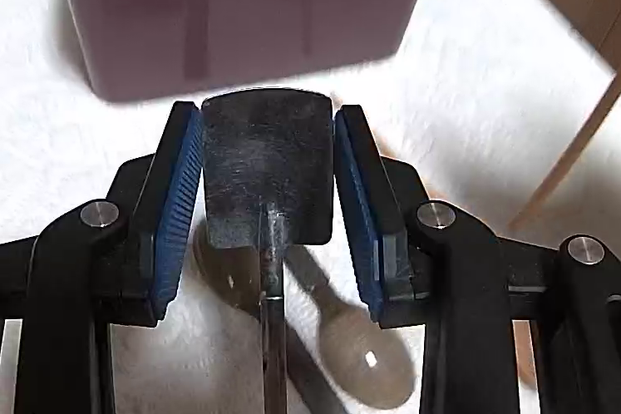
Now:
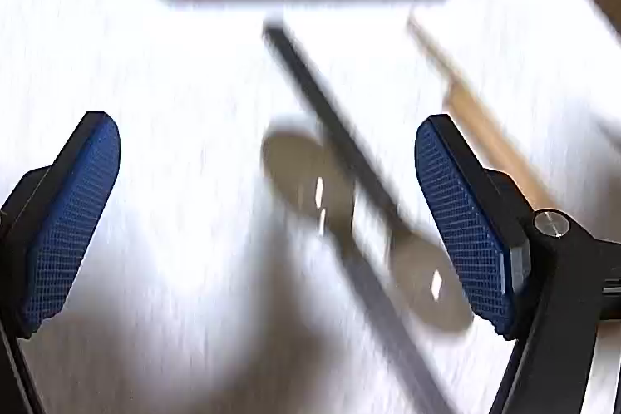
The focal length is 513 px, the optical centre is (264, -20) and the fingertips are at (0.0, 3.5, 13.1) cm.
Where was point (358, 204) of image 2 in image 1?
[287, 288]
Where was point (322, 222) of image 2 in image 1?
[253, 307]
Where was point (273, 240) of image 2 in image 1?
[207, 326]
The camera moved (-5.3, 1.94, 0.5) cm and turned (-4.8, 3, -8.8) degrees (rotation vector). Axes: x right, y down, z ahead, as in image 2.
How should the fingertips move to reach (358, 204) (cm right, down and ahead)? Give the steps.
In image 1: (287, 288)
Lens distortion: significant, but it mostly cancels in the depth
Without the rotation = (287, 288) rotated by (4.8, -3, 8.8) degrees = (218, 231)
Parallax in x = 218 − 358 = -140 px
Pixels from centre = 218 − 264 = -46 px
Depth = (focal length × move right − pixels from centre × move ahead) / parallax = (513 × (-5.3) − (-46) × 0.5) / (-140) = (-2718.9 − (-23)) / (-140) = -2695.9 / (-140) = 19.3 cm
Right of the camera ≈ 3.9 cm
Down from the camera ≈ 9.2 cm
From the fingertips = (right, down, depth) − fingertips = (3.9, 9.2, 19.3) − (0.0, 3.5, 13.1) = (3.9, 5.7, 6.2) cm
Between the fingers? no
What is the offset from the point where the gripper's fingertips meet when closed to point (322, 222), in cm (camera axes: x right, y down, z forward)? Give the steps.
In image 1: (253, 307)
Lens distortion: too large to triangulate
Estimated depth ≈ 17.8 cm
Right of the camera ≈ 2.2 cm
Down from the camera ≈ 9.1 cm
From the fingertips = (right, down, depth) − fingertips = (2.2, 9.1, 17.8) − (0.0, 3.5, 13.1) = (2.2, 5.6, 4.7) cm
Between the fingers? no
